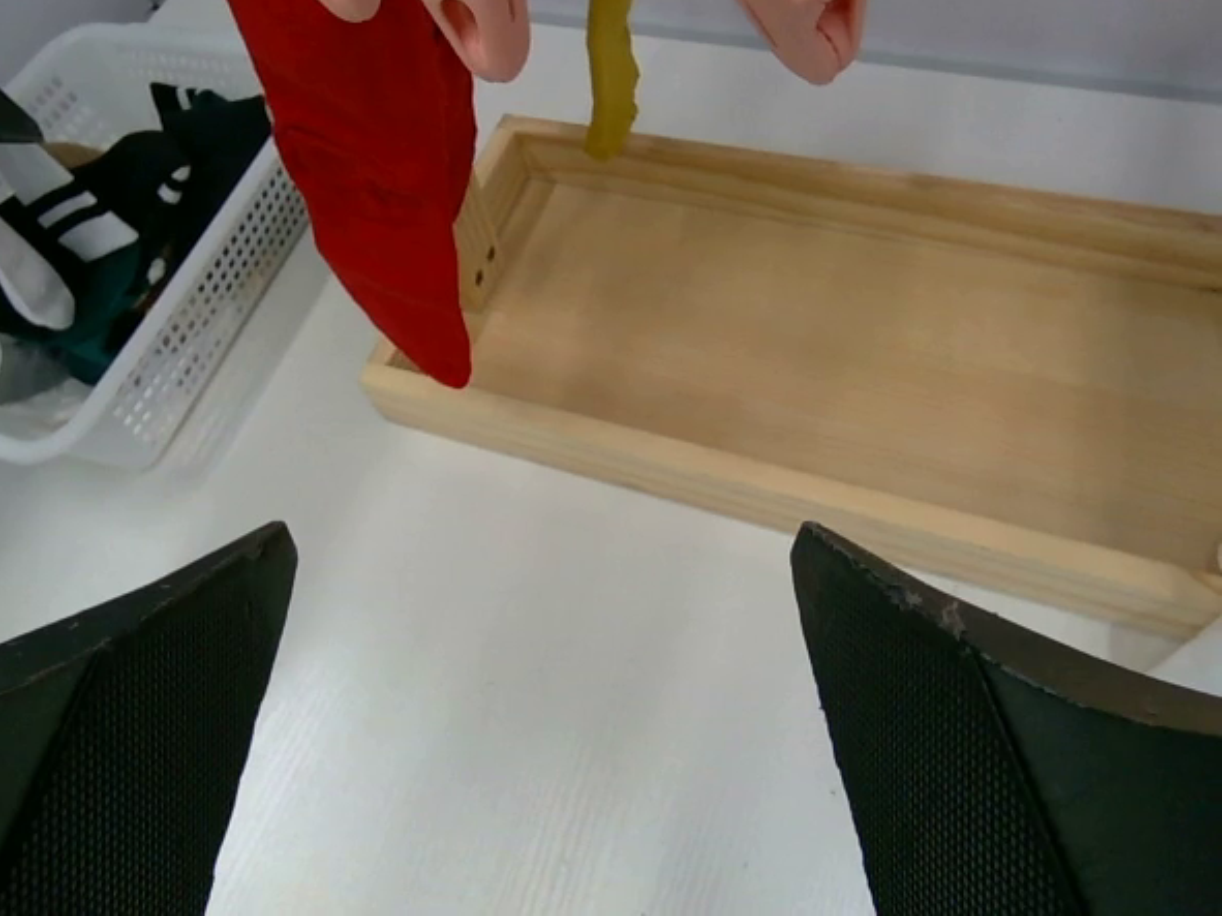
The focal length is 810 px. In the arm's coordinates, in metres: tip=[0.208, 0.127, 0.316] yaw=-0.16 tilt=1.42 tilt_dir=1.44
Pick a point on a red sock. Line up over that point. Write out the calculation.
Red sock: at (369, 100)
Going straight down, the gripper lands at: (646, 775)
Gap right in the picture: about -0.067 m
Gap up in the picture: about 0.176 m
Picture right, in the arm's axes = (cos(yaw), sin(yaw)) = (cos(-0.16), sin(-0.16)) = (0.987, -0.159)
Picture up, in the arm's axes = (-sin(yaw), cos(yaw)) = (0.159, 0.987)
Move = gap right * picture right + gap up * picture up = -0.067 * (0.987, -0.159) + 0.176 * (0.159, 0.987) = (-0.038, 0.184) m
Goal = tip + move = (0.208, 0.127) + (-0.038, 0.184) = (0.170, 0.311) m
Distance to move = sqrt((-0.038)^2 + 0.184^2) = 0.188 m
Lined up to begin with (within 0.02 m)? 0.188 >= 0.02, so no
